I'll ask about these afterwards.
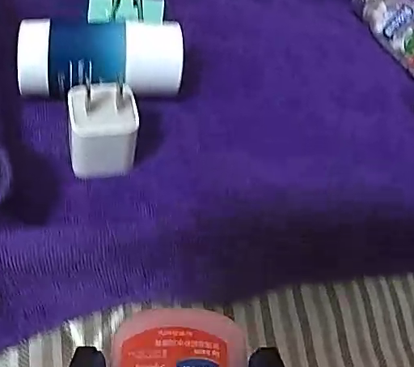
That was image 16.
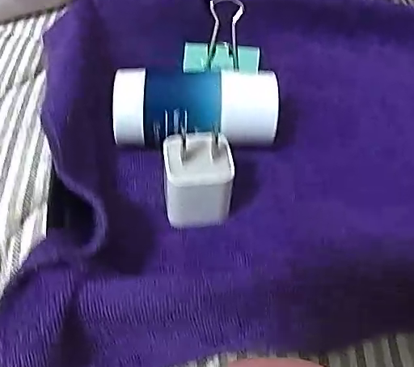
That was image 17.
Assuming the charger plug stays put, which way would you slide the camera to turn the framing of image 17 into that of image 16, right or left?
Right.
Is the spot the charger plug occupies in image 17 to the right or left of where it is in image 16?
Right.
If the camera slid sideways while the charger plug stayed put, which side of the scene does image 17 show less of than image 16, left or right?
Right.
